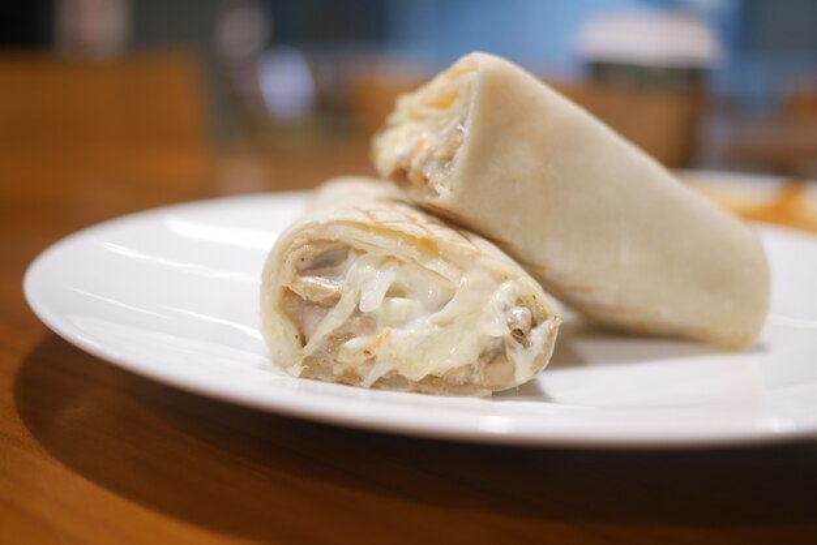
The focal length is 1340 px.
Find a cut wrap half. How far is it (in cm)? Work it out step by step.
Position in the image: (573, 202)
Edges: (401, 97), (761, 320)
Size in pixels = sqrt((761 - 401)**2 + (320 - 97)**2) = 423 px
Real size ~ 10.0 cm
Distance = focal length * real size / size in pixels = 1340 * 10.0 / 423 = 31.7 cm
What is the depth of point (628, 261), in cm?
32.0
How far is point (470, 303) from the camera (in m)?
0.279
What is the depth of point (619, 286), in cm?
32.1
